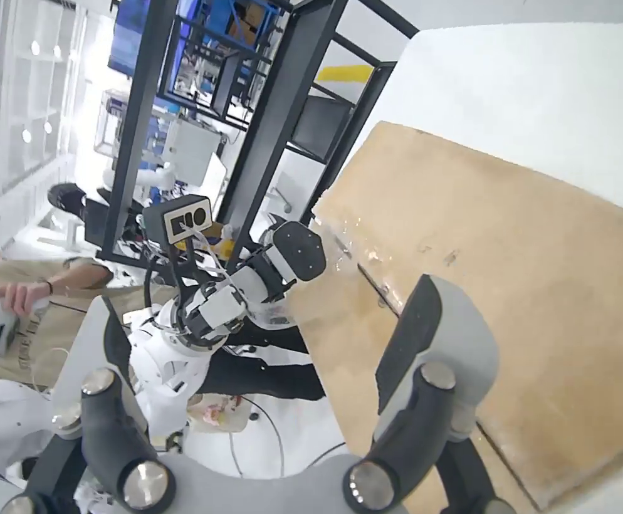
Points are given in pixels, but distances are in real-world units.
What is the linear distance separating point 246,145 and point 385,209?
76.9 cm

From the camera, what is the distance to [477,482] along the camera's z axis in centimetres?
7.1

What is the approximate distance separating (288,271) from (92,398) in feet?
0.762

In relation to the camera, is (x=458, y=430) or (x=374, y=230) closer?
(x=458, y=430)

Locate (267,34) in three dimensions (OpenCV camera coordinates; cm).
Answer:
(-44.4, -224.7, 300.6)

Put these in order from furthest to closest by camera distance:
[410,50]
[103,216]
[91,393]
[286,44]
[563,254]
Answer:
[103,216] → [286,44] → [410,50] → [563,254] → [91,393]

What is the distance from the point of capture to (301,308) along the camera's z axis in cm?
36.7

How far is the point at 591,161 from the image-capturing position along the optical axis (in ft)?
0.986

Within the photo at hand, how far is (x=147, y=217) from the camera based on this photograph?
26.7cm

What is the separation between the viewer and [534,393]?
0.147 m

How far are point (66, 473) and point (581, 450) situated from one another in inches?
7.14

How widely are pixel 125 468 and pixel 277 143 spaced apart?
0.717 m

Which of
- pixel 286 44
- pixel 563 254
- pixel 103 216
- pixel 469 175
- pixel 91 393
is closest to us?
pixel 91 393

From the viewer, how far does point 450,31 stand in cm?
49.1

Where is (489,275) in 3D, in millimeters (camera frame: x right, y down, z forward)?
(105, 12, 189)

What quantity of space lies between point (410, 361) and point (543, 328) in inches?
4.59

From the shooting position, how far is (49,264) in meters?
0.787

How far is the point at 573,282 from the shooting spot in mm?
155

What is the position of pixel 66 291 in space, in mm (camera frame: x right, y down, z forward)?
(-654, 97, 727)

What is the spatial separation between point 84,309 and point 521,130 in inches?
37.43

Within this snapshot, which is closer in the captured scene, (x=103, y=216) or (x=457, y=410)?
(x=457, y=410)

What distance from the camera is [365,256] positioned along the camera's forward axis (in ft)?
0.928

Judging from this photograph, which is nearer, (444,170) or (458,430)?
(458,430)
